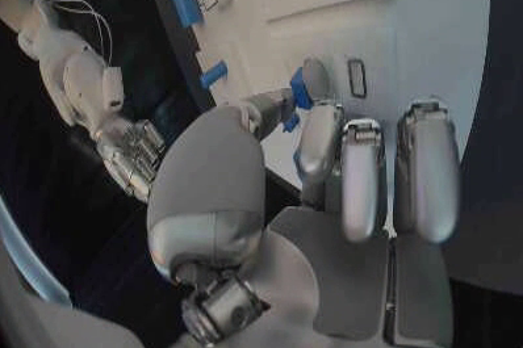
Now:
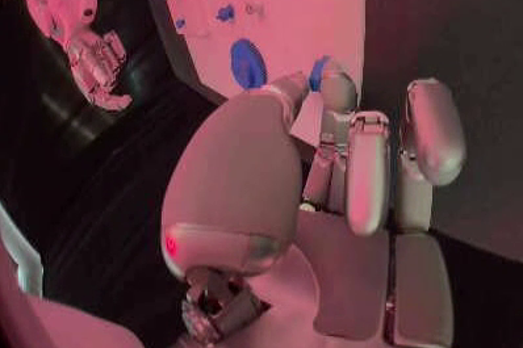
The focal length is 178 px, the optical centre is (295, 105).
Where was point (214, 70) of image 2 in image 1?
[266, 154]
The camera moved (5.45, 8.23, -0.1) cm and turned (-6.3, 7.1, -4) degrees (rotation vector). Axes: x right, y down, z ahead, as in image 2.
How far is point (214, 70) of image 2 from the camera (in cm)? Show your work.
Same point in image 1: (266, 154)
Lens distortion: too large to triangulate
Estimated depth ≈ 30.6 cm
